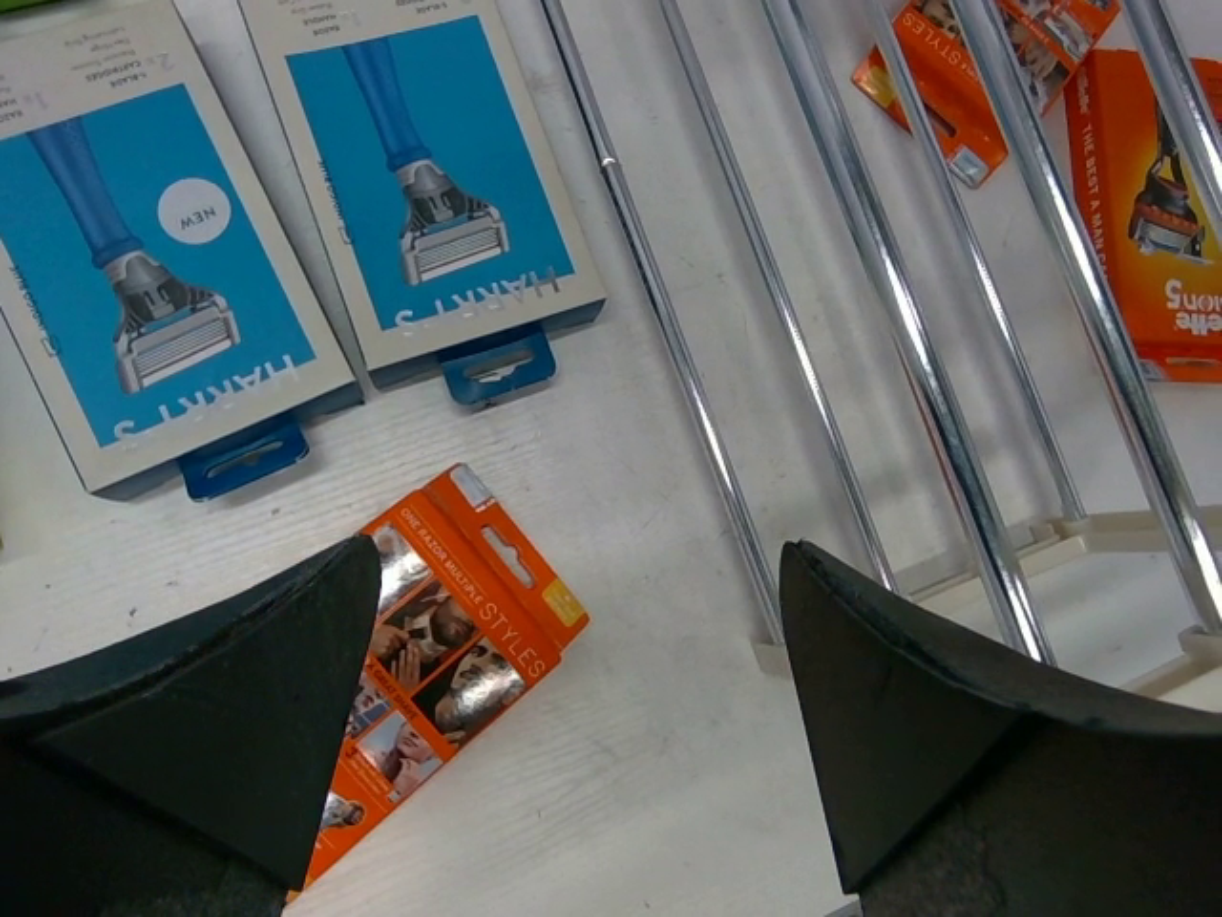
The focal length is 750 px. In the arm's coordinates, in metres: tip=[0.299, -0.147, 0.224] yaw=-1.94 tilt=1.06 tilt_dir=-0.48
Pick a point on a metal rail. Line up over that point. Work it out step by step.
Metal rail: at (690, 58)
Going straight down, the gripper lands at: (515, 575)
Offset right in the image ~ 0.083 m
Offset up in the image ~ 0.273 m
Image right, in the arm's axes = (cos(yaw), sin(yaw)) = (cos(-1.94), sin(-1.94)) = (-0.361, -0.933)
Image up, in the arm's axes = (-sin(yaw), cos(yaw)) = (0.933, -0.361)
Move = offset right * image right + offset up * image up = 0.083 * (-0.361, -0.933) + 0.273 * (0.933, -0.361) = (0.225, -0.176) m
New position = tip + move = (0.299, -0.147) + (0.225, -0.176) = (0.524, -0.323) m
Distance to move = sqrt(0.225**2 + (-0.176)**2) = 0.286 m
Already lined up (within 0.02 m)? 0.286 >= 0.02, so no
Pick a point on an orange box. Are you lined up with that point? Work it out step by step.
Orange box: at (1138, 201)
Going straight down, the gripper lands at: (515, 575)
Offset right in the image ~ 0.340 m
Offset up in the image ~ 0.212 m
Image right, in the arm's axes = (cos(yaw), sin(yaw)) = (cos(-1.94), sin(-1.94)) = (-0.361, -0.933)
Image up, in the arm's axes = (-sin(yaw), cos(yaw)) = (0.933, -0.361)
Move = offset right * image right + offset up * image up = 0.340 * (-0.361, -0.933) + 0.212 * (0.933, -0.361) = (0.075, -0.394) m
New position = tip + move = (0.299, -0.147) + (0.075, -0.394) = (0.374, -0.541) m
Distance to move = sqrt(0.075**2 + (-0.394)**2) = 0.401 m
Lined up (within 0.02 m)? 0.401 >= 0.02, so no
